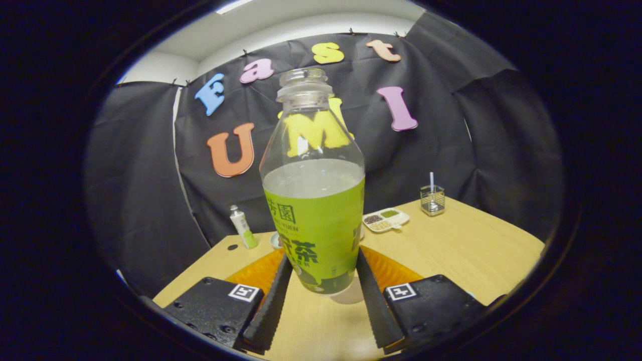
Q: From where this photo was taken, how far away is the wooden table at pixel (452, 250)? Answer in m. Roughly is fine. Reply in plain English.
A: The wooden table at pixel (452, 250) has a depth from the camera of 0.28 meters.
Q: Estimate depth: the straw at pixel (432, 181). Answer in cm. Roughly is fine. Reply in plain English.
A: In camera coordinates, the straw at pixel (432, 181) has a depth of 53 centimeters.
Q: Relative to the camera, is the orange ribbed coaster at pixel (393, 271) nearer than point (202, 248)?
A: yes
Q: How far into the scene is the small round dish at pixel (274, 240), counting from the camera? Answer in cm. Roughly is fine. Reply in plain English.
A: From the lens, the small round dish at pixel (274, 240) is about 56 centimeters away.
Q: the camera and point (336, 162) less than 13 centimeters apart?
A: yes
